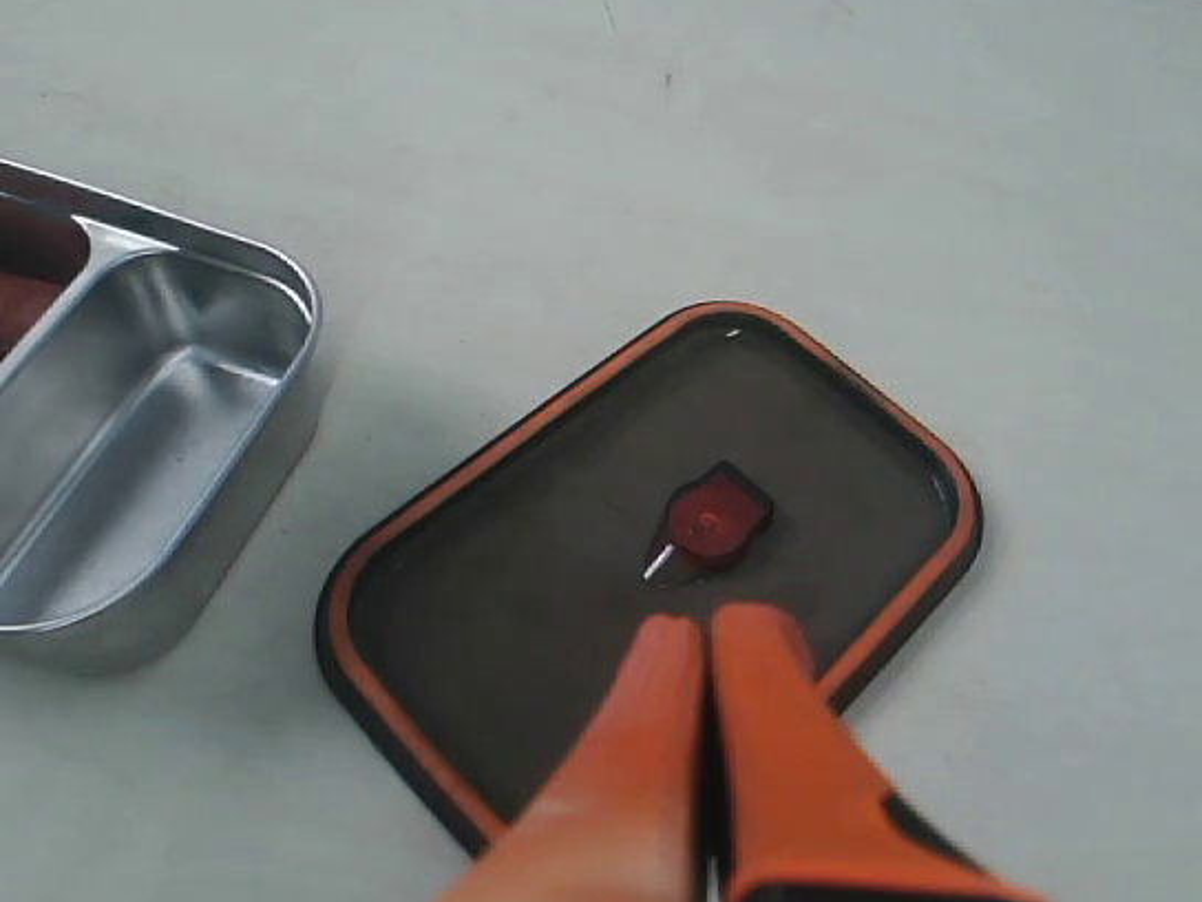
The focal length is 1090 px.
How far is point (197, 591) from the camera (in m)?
0.344
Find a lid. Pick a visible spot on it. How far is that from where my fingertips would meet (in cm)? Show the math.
Where the fingertips would meet: pixel (718, 709), depth ≈ 12.0 cm
Lid: pixel (719, 465), depth ≈ 40.3 cm
Ahead = object depth - fingertip depth = 40.3 - 12.0 = 28.3 cm
Right of the fingertips ≈ 0.4 cm
Down from the fingertips ≈ -1.1 cm
Distance = √(ahead² + right² + down²) = √(28.3² + 0.4² + (-1.1)²) = 28.3 cm
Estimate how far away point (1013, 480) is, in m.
0.428
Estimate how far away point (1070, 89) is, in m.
0.580
